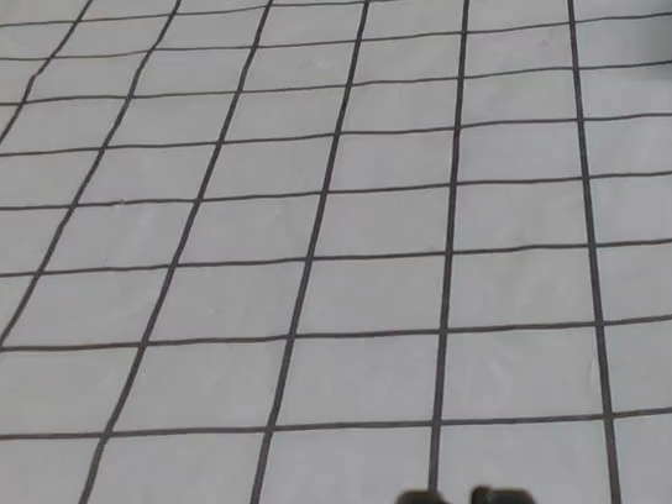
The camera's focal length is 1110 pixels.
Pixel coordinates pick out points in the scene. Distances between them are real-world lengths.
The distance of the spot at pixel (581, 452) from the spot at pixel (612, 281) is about seven centimetres.
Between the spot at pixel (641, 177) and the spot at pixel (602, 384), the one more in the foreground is the spot at pixel (602, 384).
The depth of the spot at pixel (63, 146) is forty-six centimetres.
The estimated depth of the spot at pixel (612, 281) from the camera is thirty-four centimetres.
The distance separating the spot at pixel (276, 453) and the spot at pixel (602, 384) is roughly nine centimetres.
